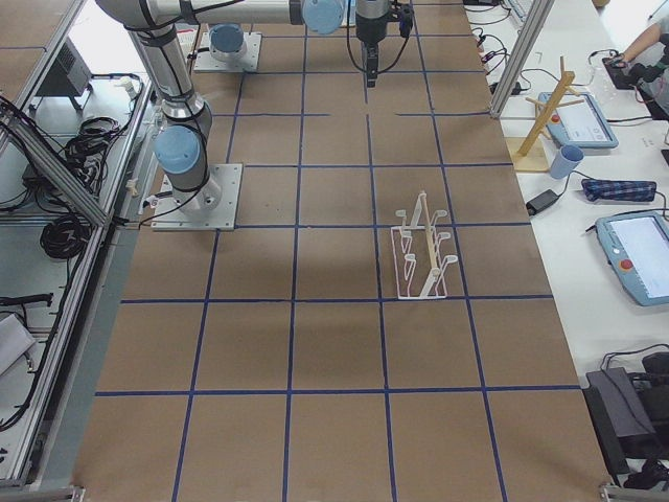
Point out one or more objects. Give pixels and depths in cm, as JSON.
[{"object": "black power adapter", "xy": [540, 202], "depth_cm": 128.4}, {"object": "wooden mug tree stand", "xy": [532, 152], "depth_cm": 140.3}, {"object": "black coiled cables", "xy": [63, 238], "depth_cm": 199.0}, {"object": "aluminium frame post", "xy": [526, 43], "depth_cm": 115.4}, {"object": "white wire cup rack", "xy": [420, 265], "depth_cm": 111.1}, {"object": "dark blue patterned pouch", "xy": [602, 190], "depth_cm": 129.5}]
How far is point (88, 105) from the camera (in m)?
2.420
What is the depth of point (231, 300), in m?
1.064
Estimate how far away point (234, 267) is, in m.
1.115
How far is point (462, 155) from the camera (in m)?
1.317
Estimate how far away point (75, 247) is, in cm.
187.0
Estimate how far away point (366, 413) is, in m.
0.920
